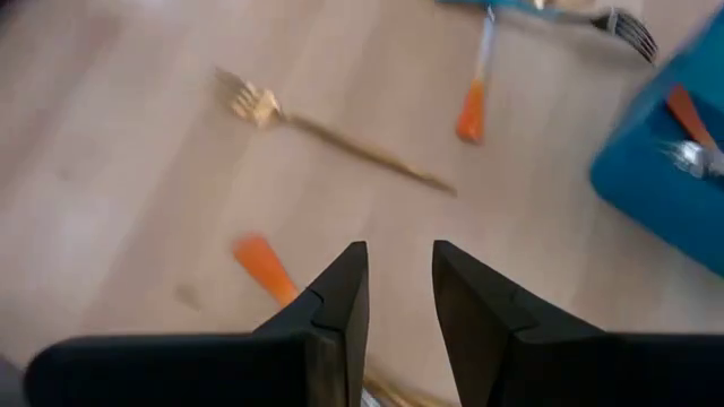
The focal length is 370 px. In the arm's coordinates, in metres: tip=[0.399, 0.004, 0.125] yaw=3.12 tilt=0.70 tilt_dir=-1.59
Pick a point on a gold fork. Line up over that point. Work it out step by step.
Gold fork: at (252, 102)
Where the gripper would land: (378, 302)
Error right in the picture: about -0.089 m
Error up in the picture: about 0.141 m
Picture right, in the arm's axes = (cos(yaw), sin(yaw)) = (cos(3.12), sin(3.12)) = (-1.000, 0.022)
Picture up, in the arm's axes = (-sin(yaw), cos(yaw)) = (-0.022, -1.000)
Move = error right * picture right + error up * picture up = -0.089 * (-1.000, 0.022) + 0.141 * (-0.022, -1.000) = (0.086, -0.143) m
New position = tip + move = (0.399, 0.004) + (0.086, -0.143) = (0.485, -0.139) m
Distance to move = sqrt(0.086^2 + (-0.143)^2) = 0.167 m
Lined up before moving (within 0.02 m)? 0.167 >= 0.02, so no
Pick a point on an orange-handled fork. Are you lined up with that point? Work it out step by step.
Orange-handled fork: at (471, 120)
Where the gripper would land: (378, 302)
Error right in the picture: about 0.067 m
Error up in the picture: about 0.124 m
Picture right, in the arm's axes = (cos(yaw), sin(yaw)) = (cos(3.12), sin(3.12)) = (-1.000, 0.022)
Picture up, in the arm's axes = (-sin(yaw), cos(yaw)) = (-0.022, -1.000)
Move = error right * picture right + error up * picture up = 0.067 * (-1.000, 0.022) + 0.124 * (-0.022, -1.000) = (-0.070, -0.123) m
New position = tip + move = (0.399, 0.004) + (-0.070, -0.123) = (0.329, -0.119) m
Distance to move = sqrt((-0.070)^2 + (-0.123)^2) = 0.142 m
Lined up (within 0.02 m)? 0.142 >= 0.02, so no
